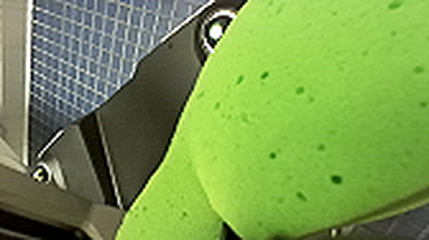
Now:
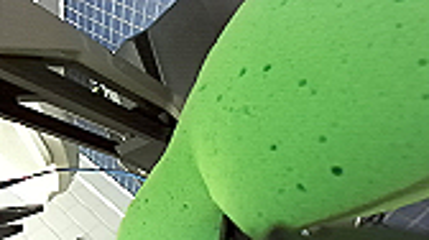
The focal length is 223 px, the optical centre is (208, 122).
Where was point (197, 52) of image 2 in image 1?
[142, 137]
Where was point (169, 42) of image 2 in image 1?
[116, 122]
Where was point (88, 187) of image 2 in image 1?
out of view
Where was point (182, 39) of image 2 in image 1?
[128, 121]
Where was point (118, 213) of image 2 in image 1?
out of view
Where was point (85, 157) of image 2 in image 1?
hidden
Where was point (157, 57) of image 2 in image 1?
[104, 135]
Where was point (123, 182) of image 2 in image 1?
out of view
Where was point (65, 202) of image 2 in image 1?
out of view
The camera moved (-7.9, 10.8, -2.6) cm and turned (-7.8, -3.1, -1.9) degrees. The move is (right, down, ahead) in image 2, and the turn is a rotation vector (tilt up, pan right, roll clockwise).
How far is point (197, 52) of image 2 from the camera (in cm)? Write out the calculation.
Same point in image 1: (142, 137)
Lens distortion: small
With the camera's turn undone = (142, 137) rotated by (7.8, 3.1, 1.9) degrees = (155, 105)
Shift in y = 105 - 52 = 53 px
Pixels from centre = 105 - 122 = -17 px
Depth = (focal length * move down - pixels from centre * move ahead) / shift = (223 * 10.8 - (-17) * (-2.6)) / 53 = (2408.4 - 44.2) / 53 = 2364.2 / 53 = 44.6 cm
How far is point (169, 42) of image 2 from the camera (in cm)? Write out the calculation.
Same point in image 1: (116, 122)
Lens distortion: small
With the camera's turn undone = (116, 122) rotated by (7.8, 3.1, 1.9) degrees = (130, 89)
Shift in y = 89 - 42 = 47 px
Pixels from centre = 89 - 122 = -33 px
Depth = (focal length * move down - pixels from centre * move ahead) / shift = (223 * 10.8 - (-33) * (-2.6)) / 47 = (2408.4 - 85.8) / 47 = 2322.6 / 47 = 49.4 cm
